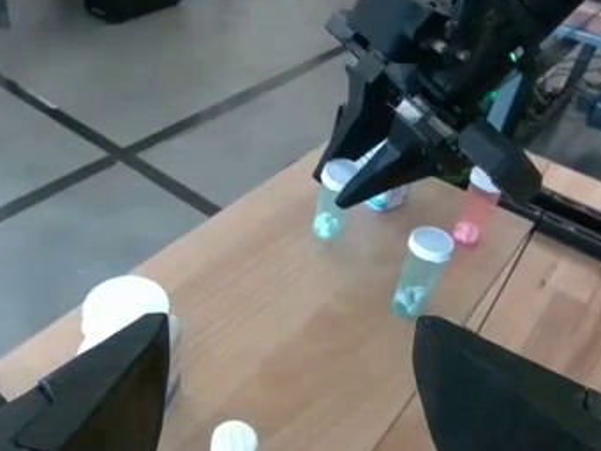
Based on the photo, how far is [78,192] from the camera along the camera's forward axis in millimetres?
1906

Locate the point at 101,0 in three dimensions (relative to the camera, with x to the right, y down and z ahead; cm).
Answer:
(-104.2, -117.2, 292.1)

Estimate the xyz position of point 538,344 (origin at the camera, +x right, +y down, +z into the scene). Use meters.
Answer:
(0.234, 0.118, 0.583)

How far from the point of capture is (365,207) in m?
0.473

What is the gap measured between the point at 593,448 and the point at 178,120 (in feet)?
7.833

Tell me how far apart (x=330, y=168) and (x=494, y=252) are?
0.464ft

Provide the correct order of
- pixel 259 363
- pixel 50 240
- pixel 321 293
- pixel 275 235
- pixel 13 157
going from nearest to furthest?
pixel 259 363, pixel 321 293, pixel 275 235, pixel 50 240, pixel 13 157

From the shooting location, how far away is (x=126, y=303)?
9.91 inches

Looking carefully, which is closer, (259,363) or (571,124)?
(259,363)

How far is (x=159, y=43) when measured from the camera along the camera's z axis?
288.7 centimetres

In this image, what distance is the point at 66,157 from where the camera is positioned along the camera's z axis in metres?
2.049

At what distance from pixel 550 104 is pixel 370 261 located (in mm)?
2287

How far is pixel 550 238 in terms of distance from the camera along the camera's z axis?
721 millimetres

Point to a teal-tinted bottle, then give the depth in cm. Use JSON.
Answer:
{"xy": [420, 270], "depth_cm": 36.0}

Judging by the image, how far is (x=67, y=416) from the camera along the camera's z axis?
63mm

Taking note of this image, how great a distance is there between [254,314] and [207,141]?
1.943 meters

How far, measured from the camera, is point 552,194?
76.6 cm

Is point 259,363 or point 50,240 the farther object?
point 50,240
